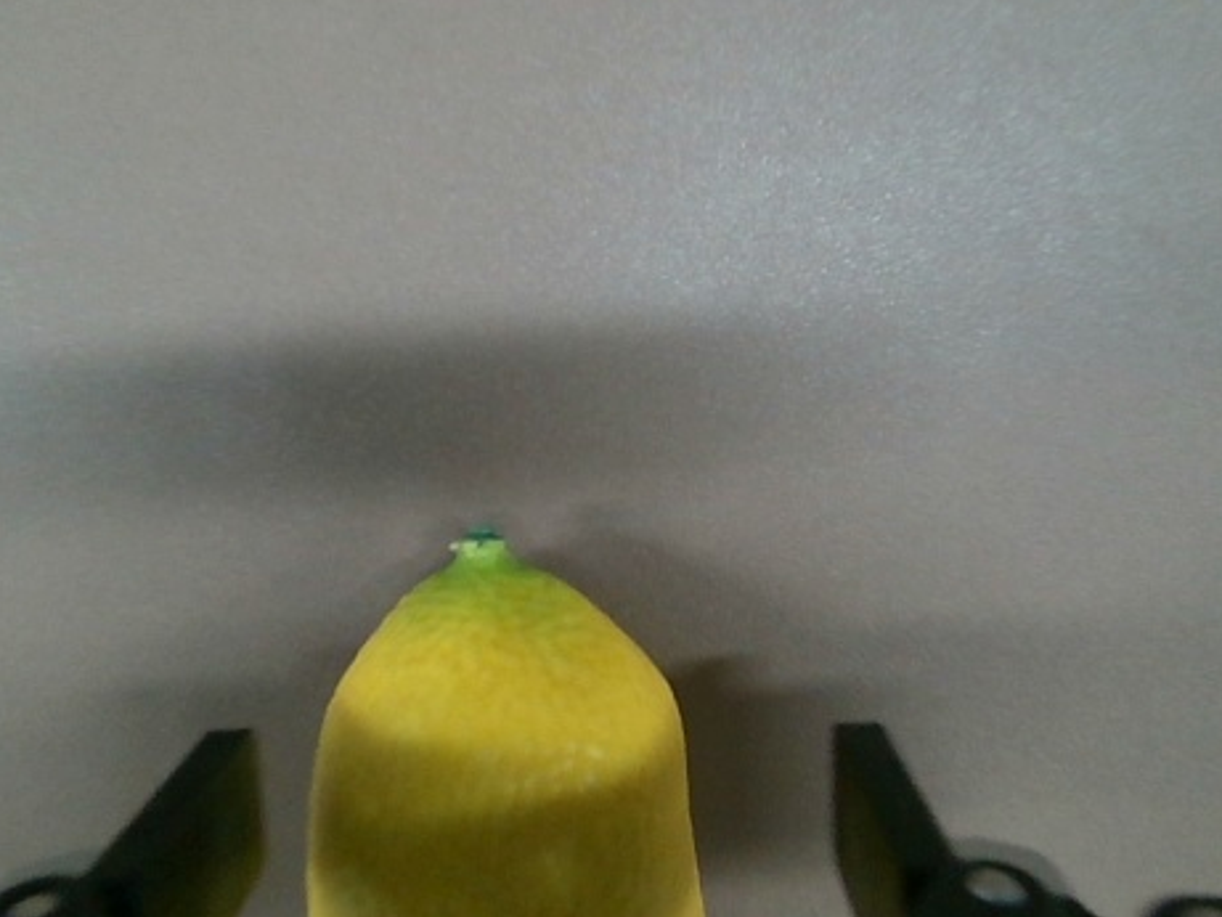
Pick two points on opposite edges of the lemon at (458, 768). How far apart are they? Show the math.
Real size: about 5.3 cm
Endpoints: (316, 768), (685, 768)
Size in the image = 685 - 316 = 369 px
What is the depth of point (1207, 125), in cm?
16.9
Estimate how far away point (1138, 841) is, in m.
0.178
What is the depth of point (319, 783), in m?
0.148
